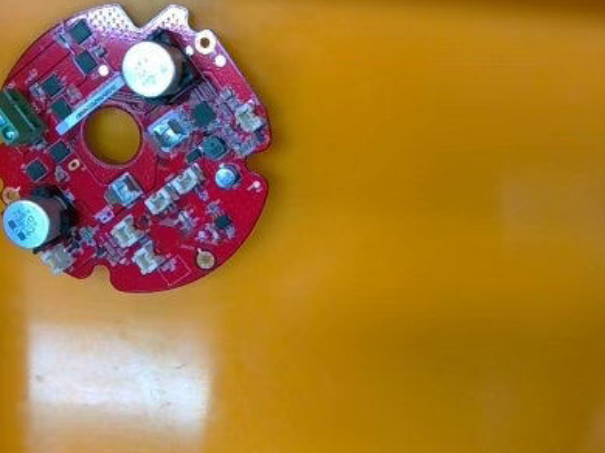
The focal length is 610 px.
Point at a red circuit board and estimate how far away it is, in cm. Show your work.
Position in the image: (199, 231)
Edges: (50, 29), (212, 270)
Apparent span = √((212 − 50)² + (270 − 29)²) = 290 px
True span ≈ 9.1 cm
Distance = focal length × true span ÷ apparent span = 610 × 9.1 ÷ 290 = 19.1 cm
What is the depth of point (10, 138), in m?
0.187
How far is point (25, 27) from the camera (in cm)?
19.1
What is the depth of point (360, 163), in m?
0.209
